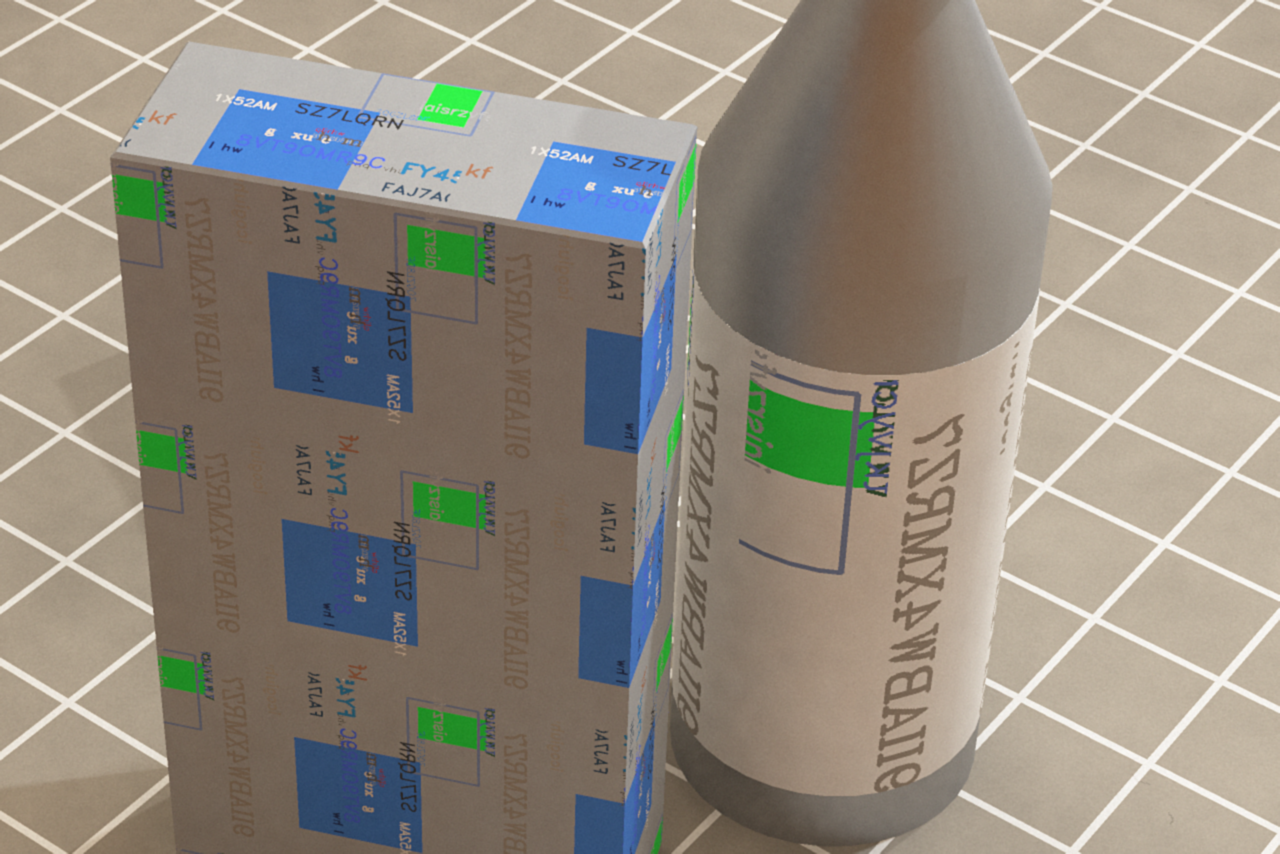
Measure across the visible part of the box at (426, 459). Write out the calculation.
Real size: about 9.7 cm
Edges: (137, 445), (679, 472)
Size in the image = sqrt((679 - 137)^2 + (472 - 445)^2) = 543 px
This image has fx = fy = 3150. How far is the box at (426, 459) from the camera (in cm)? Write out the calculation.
Distance from the camera = focal length * real size / size in the image = 3150 * 9.7 / 543 = 56.3 cm
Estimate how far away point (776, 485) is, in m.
0.590
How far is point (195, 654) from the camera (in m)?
0.591
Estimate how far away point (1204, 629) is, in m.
0.700
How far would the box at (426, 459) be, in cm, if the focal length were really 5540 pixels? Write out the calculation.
Distance from the camera = focal length * real size / size in the image = 5540 * 9.7 / 543 = 99.0 cm
